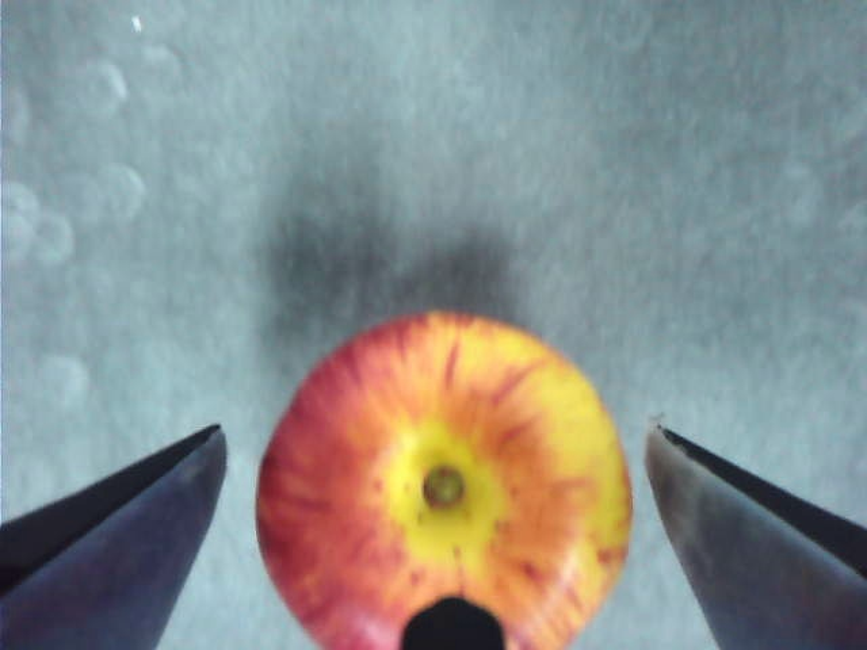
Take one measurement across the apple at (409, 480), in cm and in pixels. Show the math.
True size ≈ 6.8 cm
Opposite edges: (259, 480), (627, 480)
Size in pixels = 627 - 259 = 368 px
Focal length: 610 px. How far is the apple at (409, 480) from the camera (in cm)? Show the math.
Depth = focal length * true size / size in pixels = 610 * 6.8 / 368 = 11.3 cm
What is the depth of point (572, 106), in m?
0.169
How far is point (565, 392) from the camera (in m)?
0.113
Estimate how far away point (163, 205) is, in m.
0.173
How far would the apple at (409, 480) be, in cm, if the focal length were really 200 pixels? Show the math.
Depth = focal length * true size / size in pixels = 200 * 6.8 / 368 = 3.7 cm
